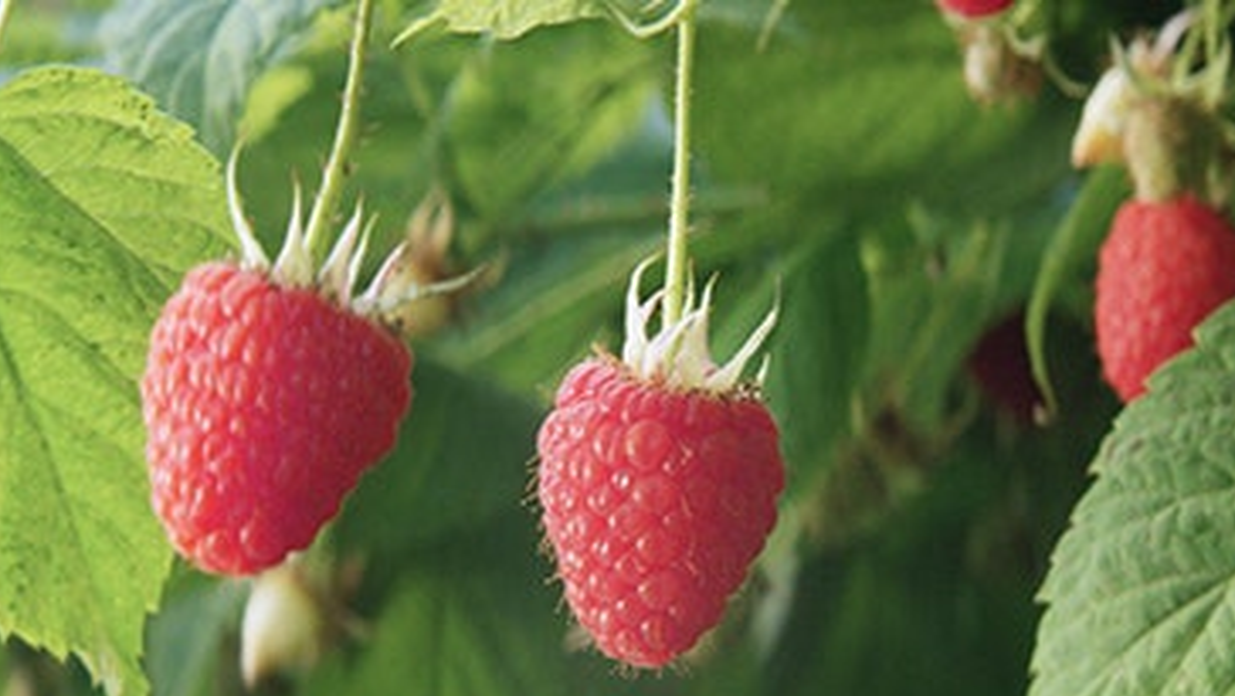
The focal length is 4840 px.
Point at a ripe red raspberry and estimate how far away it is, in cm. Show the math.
Position in the image: (262, 412)
Endpoints: (215, 572), (300, 290)
Span in the image = sqrt((300 - 215)^2 + (572 - 290)^2) = 295 px
Real span ≈ 2.6 cm
Distance from the camera = focal length * real span / span in the image = 4840 * 2.6 / 295 = 42.7 cm
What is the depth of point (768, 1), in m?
0.546
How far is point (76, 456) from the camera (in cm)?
44.2
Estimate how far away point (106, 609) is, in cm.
44.7
